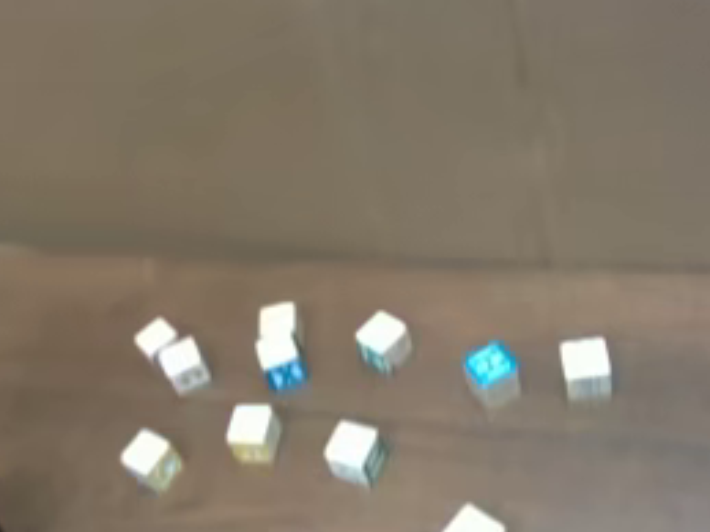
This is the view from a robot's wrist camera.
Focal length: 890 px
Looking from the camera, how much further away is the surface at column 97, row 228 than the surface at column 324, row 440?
0.237 m.
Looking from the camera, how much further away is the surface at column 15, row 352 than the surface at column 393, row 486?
0.207 m.
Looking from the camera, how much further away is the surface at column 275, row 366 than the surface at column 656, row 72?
0.107 m.
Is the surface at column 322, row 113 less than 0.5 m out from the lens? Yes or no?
No.
